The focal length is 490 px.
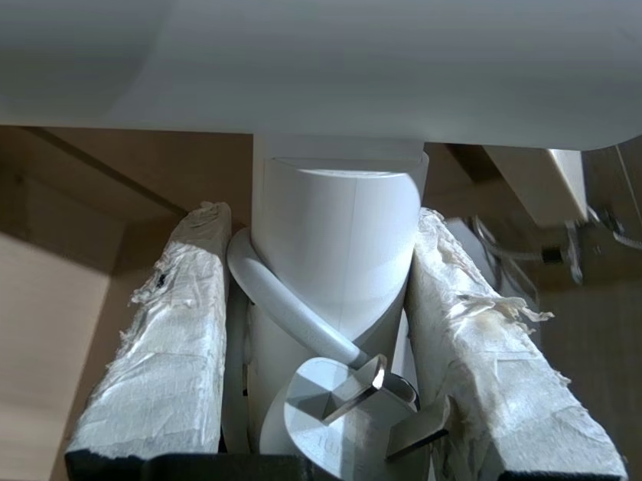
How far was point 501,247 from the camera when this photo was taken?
3.225ft

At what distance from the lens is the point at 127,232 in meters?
0.70

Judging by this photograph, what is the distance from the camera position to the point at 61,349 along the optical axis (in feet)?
2.02

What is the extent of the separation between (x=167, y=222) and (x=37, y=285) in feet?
0.61

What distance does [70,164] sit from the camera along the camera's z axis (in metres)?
0.56

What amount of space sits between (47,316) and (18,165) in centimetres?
19.7

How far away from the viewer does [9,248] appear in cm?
58.1

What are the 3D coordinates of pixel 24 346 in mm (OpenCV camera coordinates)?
(-370, 133, 579)

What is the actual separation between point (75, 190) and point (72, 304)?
0.506 feet

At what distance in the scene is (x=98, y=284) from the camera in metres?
0.67

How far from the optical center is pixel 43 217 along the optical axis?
62.2 cm

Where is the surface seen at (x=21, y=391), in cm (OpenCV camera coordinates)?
(-36.8, 18.5, 56.8)

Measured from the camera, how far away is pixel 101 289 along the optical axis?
0.67m

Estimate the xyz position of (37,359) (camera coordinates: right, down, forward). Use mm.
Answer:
(-360, 150, 589)

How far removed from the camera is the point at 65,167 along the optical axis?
0.57 meters
